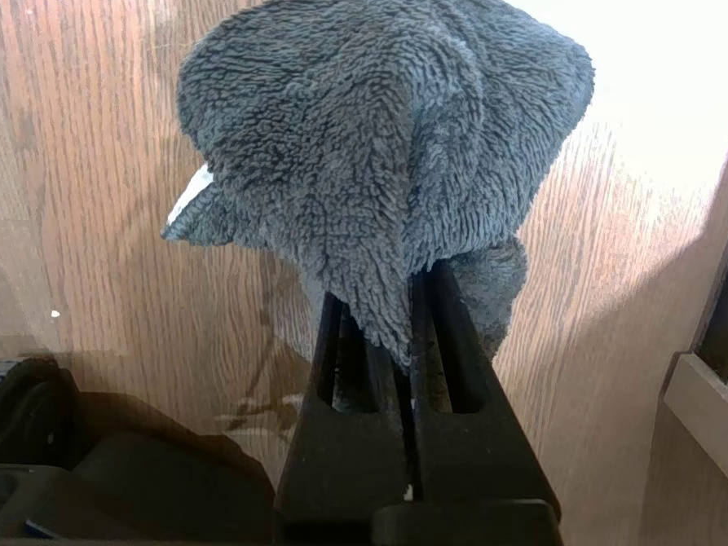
distance camera to the surface at [675, 267] (mm) = 555
shallower of the surface at [115, 10] and the surface at [51, 310] = surface at [115, 10]
the surface at [147, 28] z-depth (mm) = 406
